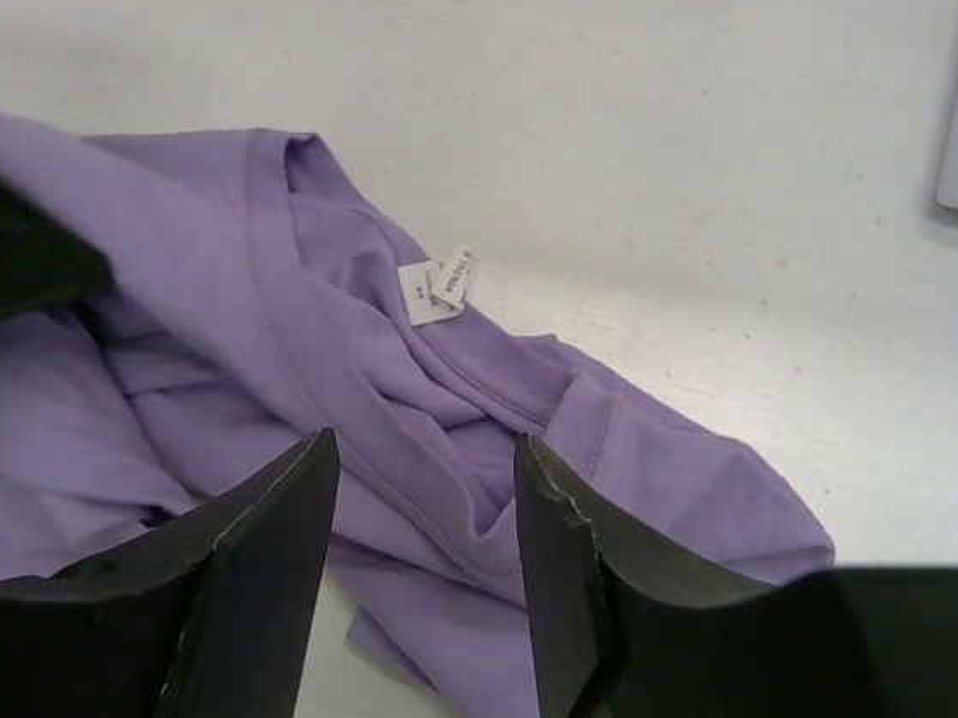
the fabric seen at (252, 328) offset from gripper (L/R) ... left by 6.5cm
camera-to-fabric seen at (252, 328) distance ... 23.7cm
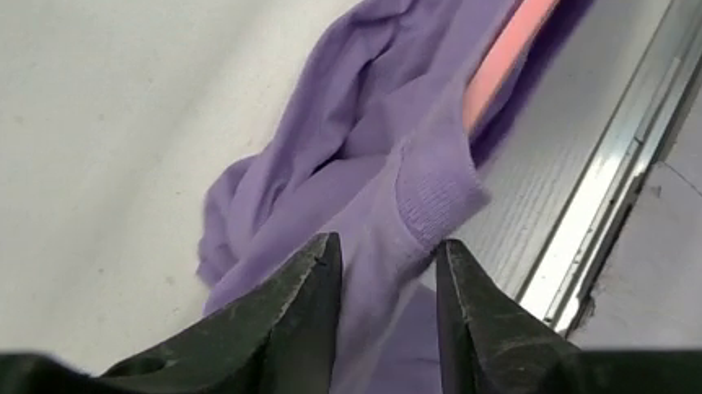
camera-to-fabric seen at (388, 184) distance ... 15.1cm
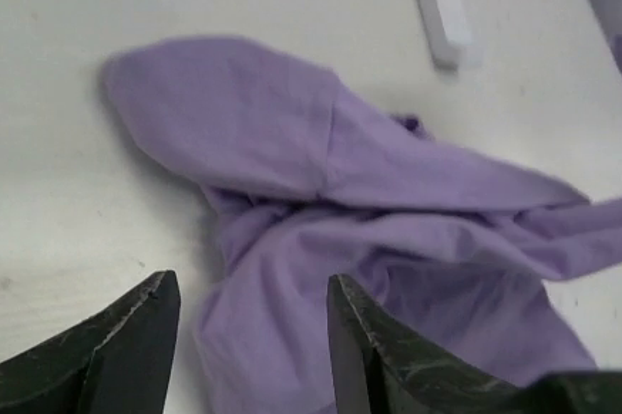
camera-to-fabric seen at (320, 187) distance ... 28.1cm
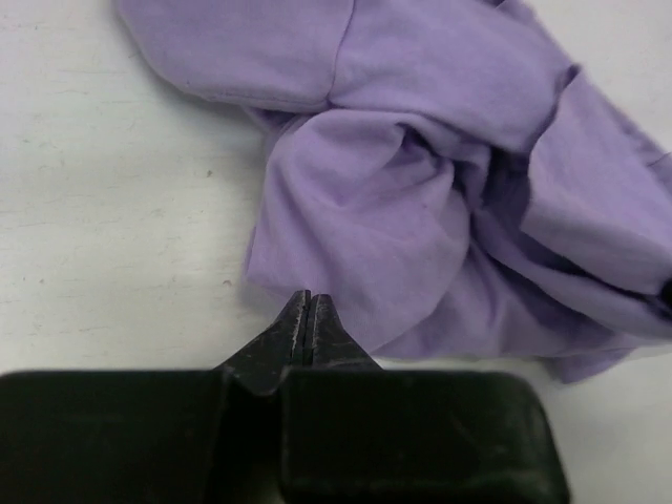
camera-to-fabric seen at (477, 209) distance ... 19.5cm
